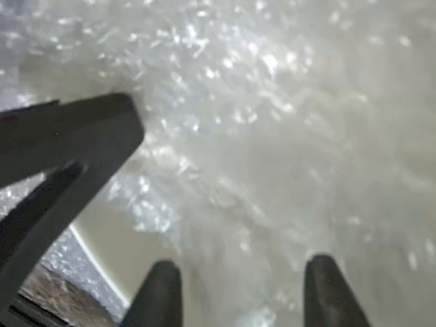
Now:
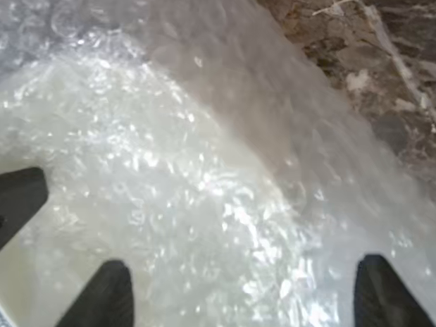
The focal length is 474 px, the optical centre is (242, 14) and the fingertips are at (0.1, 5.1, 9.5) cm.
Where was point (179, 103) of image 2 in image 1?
out of view
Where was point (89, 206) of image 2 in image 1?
[204, 148]
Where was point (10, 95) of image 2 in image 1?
out of view
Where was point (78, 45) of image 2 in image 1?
out of view
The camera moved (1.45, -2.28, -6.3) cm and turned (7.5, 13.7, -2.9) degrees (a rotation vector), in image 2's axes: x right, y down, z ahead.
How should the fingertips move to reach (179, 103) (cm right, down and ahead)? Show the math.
Match in image 1: out of view, so can't triangulate
Estimated depth ≈ 12.8 cm
Right of the camera ≈ -1.7 cm
Down from the camera ≈ 2.2 cm
From the fingertips = (right, down, depth) − fingertips = (-1.7, 2.2, 12.8) − (0.1, 5.1, 9.5) = (-1.8, -2.9, 3.3) cm
Is that point where the fingertips would close? no
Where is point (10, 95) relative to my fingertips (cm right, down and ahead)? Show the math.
Match in image 1: out of view, so can't triangulate
Estimated depth ≈ 13.5 cm
Right of the camera ≈ -6.6 cm
Down from the camera ≈ 2.1 cm
From the fingertips = (right, down, depth) − fingertips = (-6.6, 2.1, 13.5) − (0.1, 5.1, 9.5) = (-6.7, -3.0, 4.0) cm
Is that point where the fingertips would close? no
